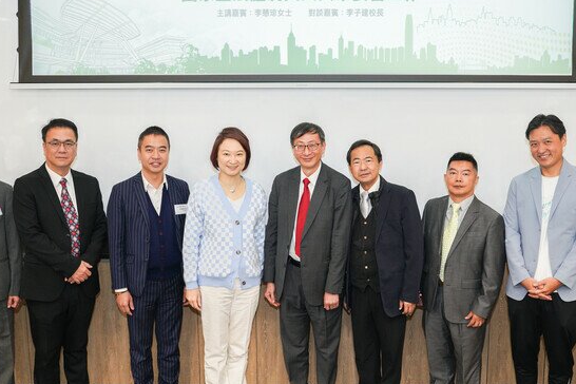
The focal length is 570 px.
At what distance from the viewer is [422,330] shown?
3766 mm

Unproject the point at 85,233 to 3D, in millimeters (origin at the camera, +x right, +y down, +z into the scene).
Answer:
(-1144, 241, 3299)

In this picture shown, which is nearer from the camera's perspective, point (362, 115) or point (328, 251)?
point (328, 251)

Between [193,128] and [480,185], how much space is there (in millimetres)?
1957

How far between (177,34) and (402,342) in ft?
7.91

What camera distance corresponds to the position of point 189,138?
12.7 ft

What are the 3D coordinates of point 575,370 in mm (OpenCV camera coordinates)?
(1967, 1223, 3747)

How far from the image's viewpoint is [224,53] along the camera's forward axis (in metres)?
3.81

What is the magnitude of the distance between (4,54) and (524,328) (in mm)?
3684

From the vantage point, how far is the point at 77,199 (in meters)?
3.29

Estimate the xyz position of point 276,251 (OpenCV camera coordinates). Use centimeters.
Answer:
(-6, 35, 329)

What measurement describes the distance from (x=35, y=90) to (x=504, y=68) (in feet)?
10.2

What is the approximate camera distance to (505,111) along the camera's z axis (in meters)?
3.74

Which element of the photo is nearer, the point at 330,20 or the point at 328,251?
the point at 328,251

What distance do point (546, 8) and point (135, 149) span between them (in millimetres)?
2853

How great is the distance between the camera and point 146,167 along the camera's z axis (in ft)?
10.8

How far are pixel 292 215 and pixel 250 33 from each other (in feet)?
4.36

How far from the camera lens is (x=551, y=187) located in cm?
300

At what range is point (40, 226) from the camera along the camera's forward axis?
3207 millimetres

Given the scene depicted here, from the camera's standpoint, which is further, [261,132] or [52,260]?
[261,132]

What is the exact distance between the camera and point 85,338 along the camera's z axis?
134 inches
